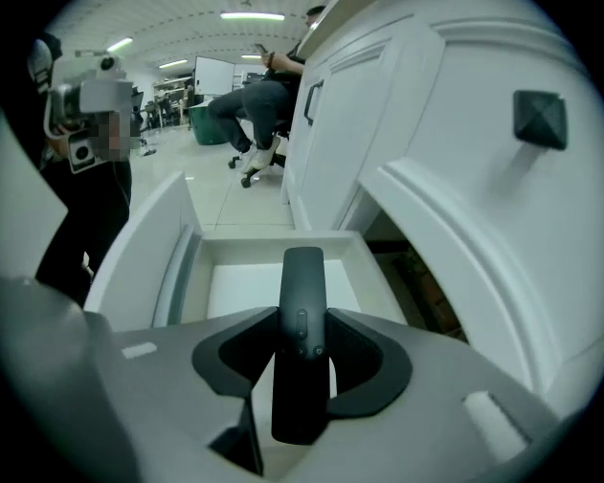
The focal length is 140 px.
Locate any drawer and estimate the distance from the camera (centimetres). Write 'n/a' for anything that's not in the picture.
<173, 247>, 11.5 centimeters
